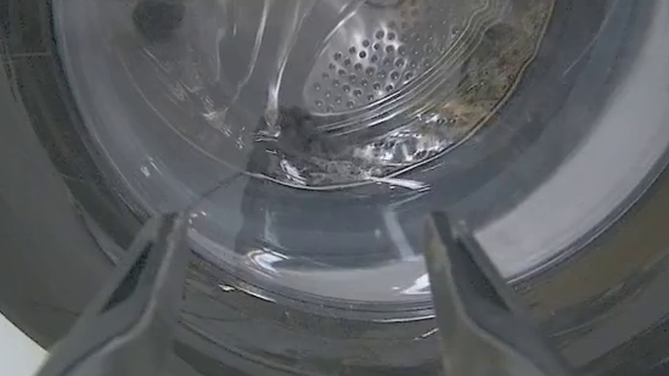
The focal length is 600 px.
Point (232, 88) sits 35.5 centimeters from the camera.
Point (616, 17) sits 33.4 centimeters from the camera.
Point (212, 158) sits 36.5 centimeters from the camera.
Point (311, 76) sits 36.2 centimeters from the camera.
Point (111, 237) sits 33.1 centimeters from the camera.
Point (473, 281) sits 8.9 centimeters from the camera.
